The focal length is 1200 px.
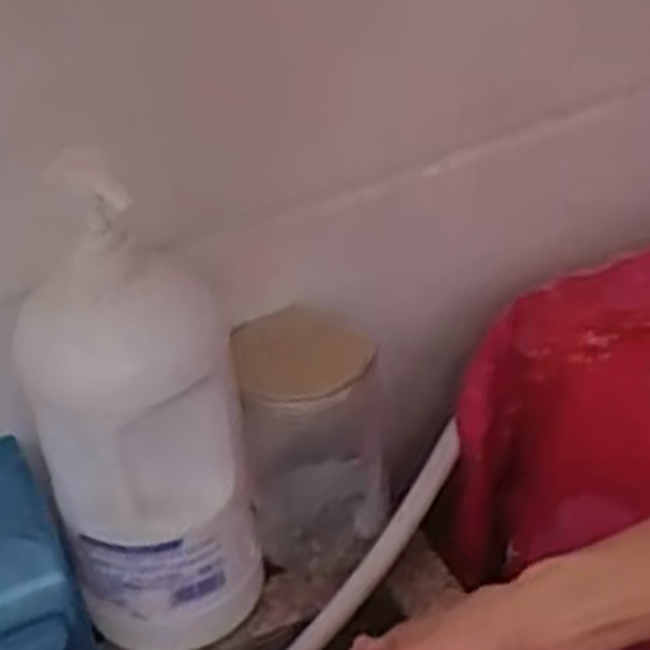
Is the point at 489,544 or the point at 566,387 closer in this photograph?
the point at 566,387

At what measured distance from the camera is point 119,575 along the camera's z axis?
674 millimetres

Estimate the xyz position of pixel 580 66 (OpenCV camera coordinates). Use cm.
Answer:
(16.4, -16.6, 79.7)

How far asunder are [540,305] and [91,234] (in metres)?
0.302

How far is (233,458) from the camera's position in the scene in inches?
26.63

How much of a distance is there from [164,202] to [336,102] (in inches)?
6.50

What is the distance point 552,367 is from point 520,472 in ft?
0.251

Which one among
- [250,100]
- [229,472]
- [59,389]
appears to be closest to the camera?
[59,389]

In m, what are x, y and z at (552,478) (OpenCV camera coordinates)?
(0.140, 0.095, 0.738)

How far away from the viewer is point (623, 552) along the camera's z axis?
534 mm

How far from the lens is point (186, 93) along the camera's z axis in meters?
0.742

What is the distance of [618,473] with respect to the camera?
0.704 metres

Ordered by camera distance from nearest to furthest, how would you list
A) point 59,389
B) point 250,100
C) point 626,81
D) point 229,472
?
point 59,389 → point 229,472 → point 250,100 → point 626,81

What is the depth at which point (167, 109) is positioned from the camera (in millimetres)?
761

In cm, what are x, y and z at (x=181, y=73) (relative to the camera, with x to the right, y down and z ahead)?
(-8.6, -14.9, 72.9)

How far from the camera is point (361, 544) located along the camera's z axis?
2.530 ft

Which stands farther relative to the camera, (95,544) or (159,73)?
(159,73)

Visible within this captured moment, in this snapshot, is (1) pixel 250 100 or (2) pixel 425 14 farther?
(1) pixel 250 100

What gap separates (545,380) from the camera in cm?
75.7

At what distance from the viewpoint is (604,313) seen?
29.64 inches

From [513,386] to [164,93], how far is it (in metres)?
0.286

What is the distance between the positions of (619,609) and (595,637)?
17mm

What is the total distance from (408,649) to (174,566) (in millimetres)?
172
